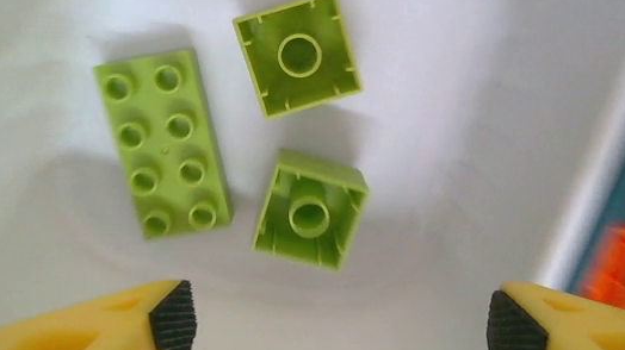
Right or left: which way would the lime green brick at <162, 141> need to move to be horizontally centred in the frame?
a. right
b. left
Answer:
a
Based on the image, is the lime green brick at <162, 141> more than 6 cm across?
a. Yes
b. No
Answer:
b
